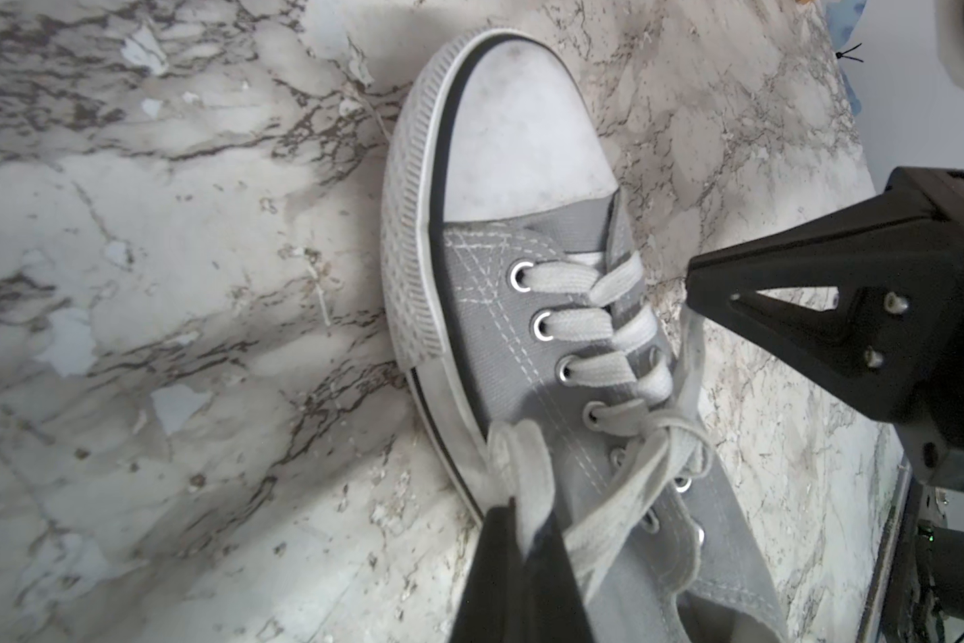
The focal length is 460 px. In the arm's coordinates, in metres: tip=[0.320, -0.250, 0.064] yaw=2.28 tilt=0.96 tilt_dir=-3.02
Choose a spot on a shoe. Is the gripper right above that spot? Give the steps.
Shoe: at (529, 341)
Going straight down, the gripper lands at: (407, 496)
Gap right in the image ≈ 0.019 m
Gap up in the image ≈ 0.040 m
Image right, in the arm's axes = (cos(yaw), sin(yaw)) = (cos(2.28), sin(2.28)) = (-0.651, 0.759)
Image up, in the arm's axes = (-sin(yaw), cos(yaw)) = (-0.759, -0.651)
Move = gap right · image right + gap up · image up = 0.019 · (-0.651, 0.759) + 0.040 · (-0.759, -0.651) = (-0.043, -0.012) m
Goal = tip + move = (0.320, -0.250) + (-0.043, -0.012) = (0.277, -0.262) m
Distance to move = √((-0.043)² + (-0.012)²) = 0.045 m
Lined up (within 0.02 m)? 0.045 ≥ 0.02, so no
